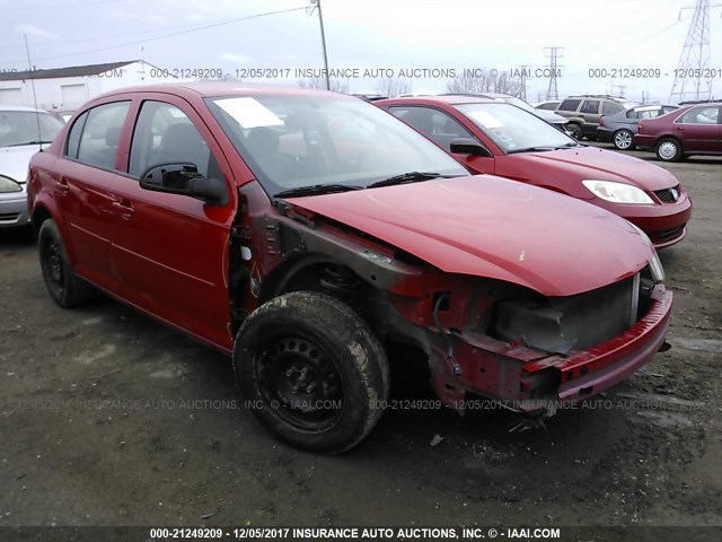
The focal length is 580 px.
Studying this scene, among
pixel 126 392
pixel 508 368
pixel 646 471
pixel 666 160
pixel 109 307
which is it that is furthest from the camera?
pixel 666 160

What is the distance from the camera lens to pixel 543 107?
22531 mm

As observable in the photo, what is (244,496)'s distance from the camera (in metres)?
2.45

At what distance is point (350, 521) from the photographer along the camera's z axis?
2.31 meters

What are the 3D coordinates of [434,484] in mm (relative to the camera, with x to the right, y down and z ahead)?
(319, 923, 2504)

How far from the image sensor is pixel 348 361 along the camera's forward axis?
2406mm

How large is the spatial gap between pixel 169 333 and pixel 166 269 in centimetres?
103

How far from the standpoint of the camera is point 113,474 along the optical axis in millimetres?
2588

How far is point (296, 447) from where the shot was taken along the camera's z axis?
8.92 feet

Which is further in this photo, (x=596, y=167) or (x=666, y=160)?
(x=666, y=160)

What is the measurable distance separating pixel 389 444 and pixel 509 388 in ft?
2.69

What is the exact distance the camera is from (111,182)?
11.7 feet

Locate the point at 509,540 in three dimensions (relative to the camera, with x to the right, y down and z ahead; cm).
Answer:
(56, 102, 220)

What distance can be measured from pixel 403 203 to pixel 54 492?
77.8 inches

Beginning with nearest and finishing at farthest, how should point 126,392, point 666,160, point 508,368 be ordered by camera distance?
point 508,368
point 126,392
point 666,160

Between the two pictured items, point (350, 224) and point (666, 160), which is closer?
point (350, 224)

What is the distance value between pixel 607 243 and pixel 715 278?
126 inches

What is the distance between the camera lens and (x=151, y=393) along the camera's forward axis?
3.29 metres

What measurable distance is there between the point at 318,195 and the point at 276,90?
45.3 inches

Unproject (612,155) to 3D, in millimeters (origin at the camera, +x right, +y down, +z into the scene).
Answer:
(2580, -1189, 5961)

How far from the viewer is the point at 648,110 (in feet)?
62.9

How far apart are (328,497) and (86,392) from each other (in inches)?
66.6

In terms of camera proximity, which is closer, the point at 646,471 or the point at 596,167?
the point at 646,471
